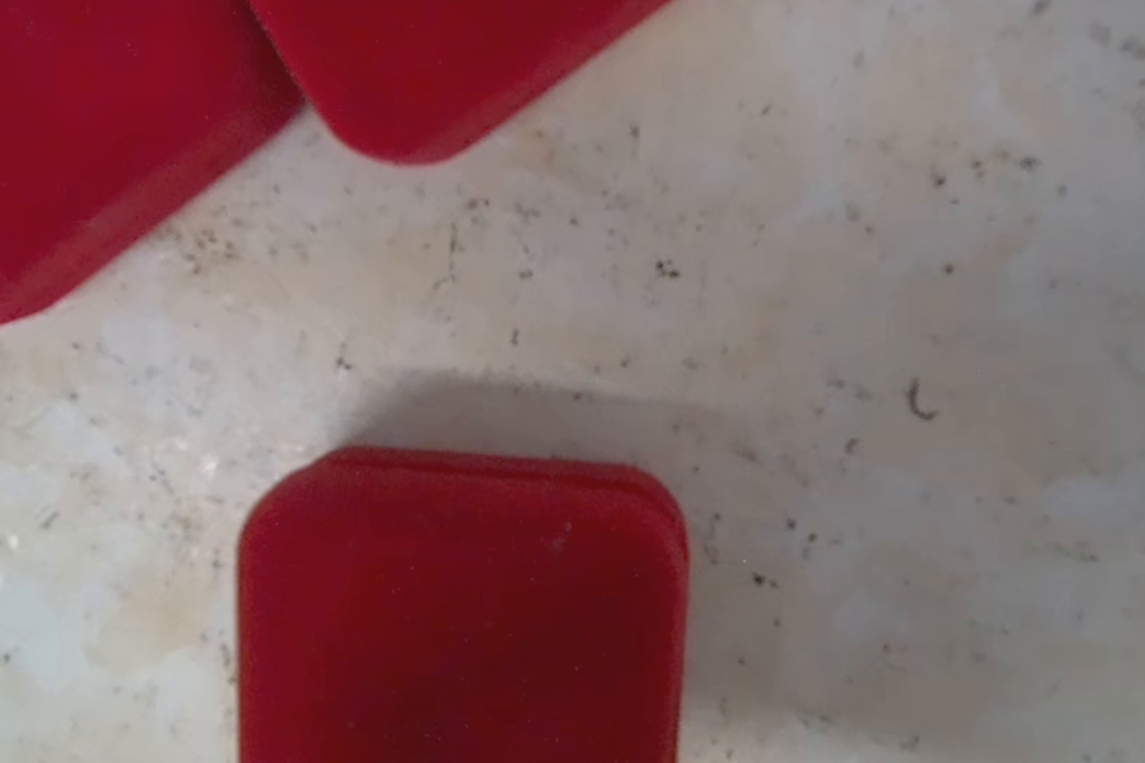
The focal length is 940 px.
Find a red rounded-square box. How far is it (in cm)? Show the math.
Location: (455, 594)
Edge pixels: (240, 697), (676, 728)
Size in the image = √((676 - 240)² + (728 - 697)²) = 437 px
Physical size ≈ 5.1 cm
Depth = focal length · physical size / size in the image = 940 · 5.1 / 437 = 11.0 cm
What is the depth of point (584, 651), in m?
0.106
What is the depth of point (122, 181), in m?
0.101
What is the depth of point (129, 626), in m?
0.137
